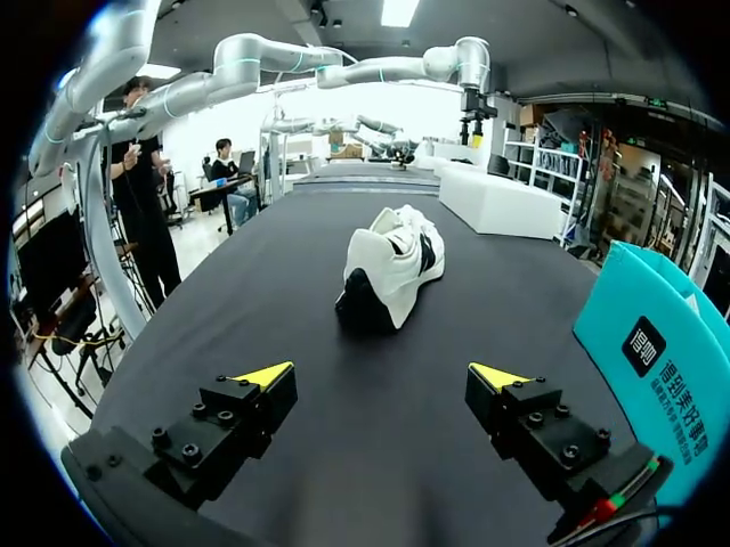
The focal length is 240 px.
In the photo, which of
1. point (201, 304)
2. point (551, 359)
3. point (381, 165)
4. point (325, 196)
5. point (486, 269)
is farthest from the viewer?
point (381, 165)

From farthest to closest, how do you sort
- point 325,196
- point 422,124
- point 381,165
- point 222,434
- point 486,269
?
1. point 422,124
2. point 381,165
3. point 325,196
4. point 486,269
5. point 222,434

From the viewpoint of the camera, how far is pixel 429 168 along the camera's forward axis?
7.765 ft

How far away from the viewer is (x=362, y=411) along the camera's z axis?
19.6cm

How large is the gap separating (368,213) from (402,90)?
4550 millimetres

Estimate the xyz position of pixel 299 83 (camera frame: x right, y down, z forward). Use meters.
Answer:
(-0.760, -1.811, 1.552)

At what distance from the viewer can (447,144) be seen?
362.8 centimetres

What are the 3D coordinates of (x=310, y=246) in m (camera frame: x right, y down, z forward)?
(-0.152, -0.072, 0.493)

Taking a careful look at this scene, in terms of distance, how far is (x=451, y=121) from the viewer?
3905 millimetres

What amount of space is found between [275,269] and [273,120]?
1882mm

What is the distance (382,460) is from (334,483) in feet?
0.145

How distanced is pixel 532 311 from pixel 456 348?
16.7cm

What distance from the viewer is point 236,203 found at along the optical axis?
2.265 m

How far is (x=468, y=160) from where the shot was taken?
4.204 m

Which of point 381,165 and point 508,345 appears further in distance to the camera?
point 381,165

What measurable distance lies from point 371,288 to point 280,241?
35.7cm

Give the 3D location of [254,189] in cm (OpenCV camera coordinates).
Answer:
(-140.1, -100.1, 224.3)

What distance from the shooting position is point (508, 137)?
3.867m

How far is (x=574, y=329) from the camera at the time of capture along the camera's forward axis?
27.9cm

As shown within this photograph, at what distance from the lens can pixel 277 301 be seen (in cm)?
32.8

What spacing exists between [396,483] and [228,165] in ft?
10.775

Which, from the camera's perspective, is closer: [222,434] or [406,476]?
[222,434]

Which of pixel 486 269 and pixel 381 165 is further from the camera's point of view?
pixel 381 165
